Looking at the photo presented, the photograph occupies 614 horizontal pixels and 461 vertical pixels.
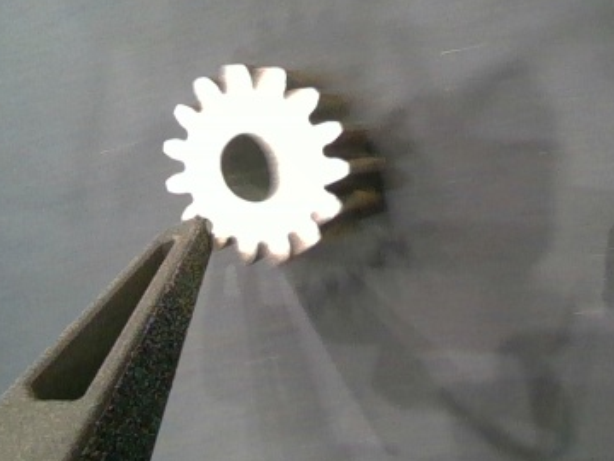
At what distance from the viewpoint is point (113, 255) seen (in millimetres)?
152

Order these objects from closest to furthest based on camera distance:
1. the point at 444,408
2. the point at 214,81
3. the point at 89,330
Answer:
the point at 89,330
the point at 214,81
the point at 444,408

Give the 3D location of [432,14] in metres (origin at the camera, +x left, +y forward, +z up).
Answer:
(-0.029, 0.127, 0.050)

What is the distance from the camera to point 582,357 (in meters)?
0.132

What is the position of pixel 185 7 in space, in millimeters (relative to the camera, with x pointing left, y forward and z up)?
(28, 138, 53)

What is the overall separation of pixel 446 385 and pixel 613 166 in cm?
6.8

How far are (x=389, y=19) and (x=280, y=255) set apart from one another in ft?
0.198

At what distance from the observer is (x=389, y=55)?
0.131 meters

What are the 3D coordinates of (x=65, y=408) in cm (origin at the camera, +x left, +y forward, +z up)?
(3.2, 7.7, -2.4)

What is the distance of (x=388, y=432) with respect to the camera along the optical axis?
0.477ft

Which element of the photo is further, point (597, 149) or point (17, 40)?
point (17, 40)

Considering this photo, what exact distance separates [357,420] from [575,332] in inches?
2.43

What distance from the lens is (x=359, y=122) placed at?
134mm

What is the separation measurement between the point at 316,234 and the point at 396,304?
0.119 ft

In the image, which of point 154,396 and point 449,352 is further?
point 449,352

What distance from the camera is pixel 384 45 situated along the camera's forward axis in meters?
0.130

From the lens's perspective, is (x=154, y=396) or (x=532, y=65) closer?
(x=154, y=396)

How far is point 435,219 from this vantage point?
0.134 m

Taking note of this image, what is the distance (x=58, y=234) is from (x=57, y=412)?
0.086 metres

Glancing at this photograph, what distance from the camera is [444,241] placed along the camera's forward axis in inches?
5.31

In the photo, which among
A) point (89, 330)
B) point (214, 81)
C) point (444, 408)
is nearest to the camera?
point (89, 330)

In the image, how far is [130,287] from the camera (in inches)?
4.04

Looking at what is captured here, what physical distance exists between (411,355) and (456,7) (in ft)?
0.280
